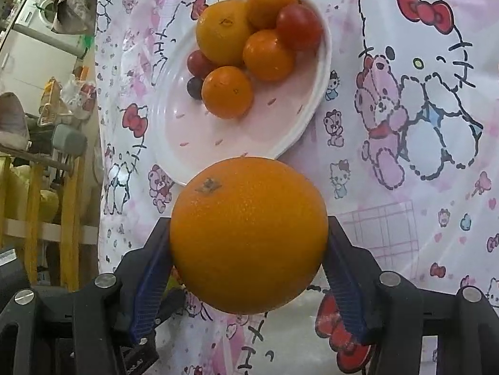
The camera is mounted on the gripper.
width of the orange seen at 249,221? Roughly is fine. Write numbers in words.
Six centimetres.
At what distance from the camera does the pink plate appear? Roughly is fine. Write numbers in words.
Twenty-eight centimetres.
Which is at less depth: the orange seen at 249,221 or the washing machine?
The orange.
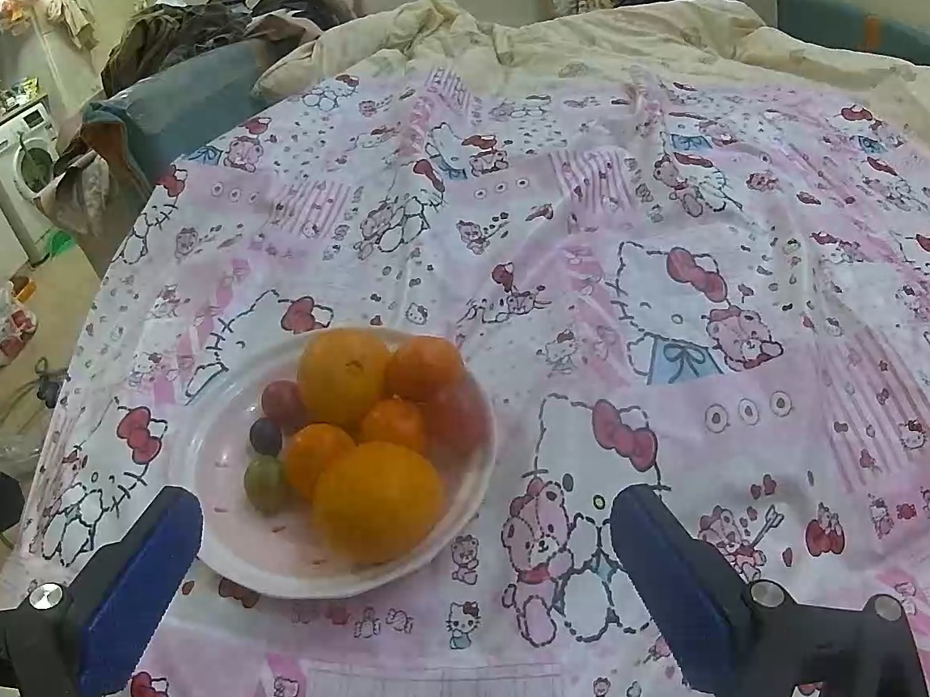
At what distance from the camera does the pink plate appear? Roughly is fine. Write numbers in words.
Twenty-five centimetres.
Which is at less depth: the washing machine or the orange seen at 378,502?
The orange.
